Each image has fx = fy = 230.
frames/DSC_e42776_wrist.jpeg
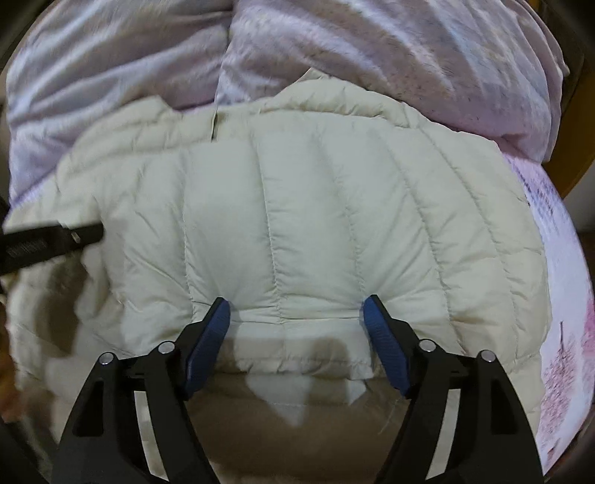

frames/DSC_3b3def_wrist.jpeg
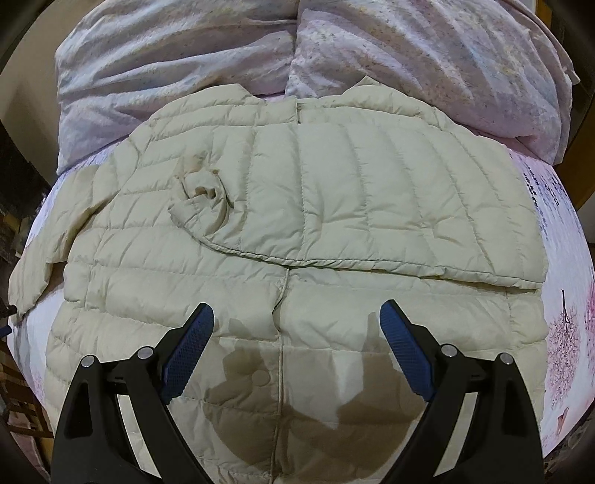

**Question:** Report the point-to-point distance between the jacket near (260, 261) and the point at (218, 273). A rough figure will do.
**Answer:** 3 cm

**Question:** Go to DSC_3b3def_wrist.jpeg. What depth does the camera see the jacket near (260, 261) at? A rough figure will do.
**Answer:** 16 cm

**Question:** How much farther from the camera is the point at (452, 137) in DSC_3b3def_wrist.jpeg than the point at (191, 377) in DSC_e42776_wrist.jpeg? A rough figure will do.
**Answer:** 14 cm

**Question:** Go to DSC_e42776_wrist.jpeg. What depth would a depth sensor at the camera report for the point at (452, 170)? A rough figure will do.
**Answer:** 14 cm

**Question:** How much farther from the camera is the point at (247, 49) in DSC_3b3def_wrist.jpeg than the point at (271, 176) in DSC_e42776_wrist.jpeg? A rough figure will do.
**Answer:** 11 cm

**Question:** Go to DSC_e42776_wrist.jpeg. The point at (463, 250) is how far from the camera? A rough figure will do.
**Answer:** 11 cm

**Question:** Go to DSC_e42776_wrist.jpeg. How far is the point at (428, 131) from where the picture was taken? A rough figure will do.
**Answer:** 19 cm

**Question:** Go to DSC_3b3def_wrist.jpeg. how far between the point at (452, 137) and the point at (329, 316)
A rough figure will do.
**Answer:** 24 cm

